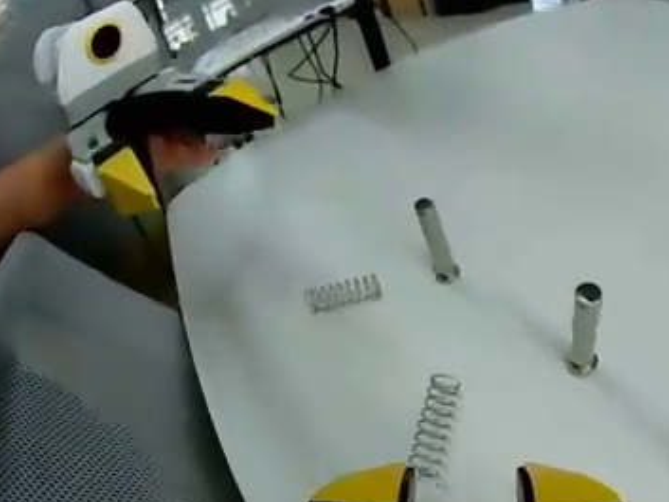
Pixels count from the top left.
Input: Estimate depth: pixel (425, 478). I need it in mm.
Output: 161 millimetres
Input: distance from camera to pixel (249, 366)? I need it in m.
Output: 0.262 metres
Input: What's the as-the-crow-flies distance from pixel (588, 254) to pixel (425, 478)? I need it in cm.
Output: 16.3 centimetres
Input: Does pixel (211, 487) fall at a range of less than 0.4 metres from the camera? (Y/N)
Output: Y
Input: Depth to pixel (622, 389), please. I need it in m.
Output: 0.143 metres
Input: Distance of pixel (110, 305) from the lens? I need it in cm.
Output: 29.3 centimetres
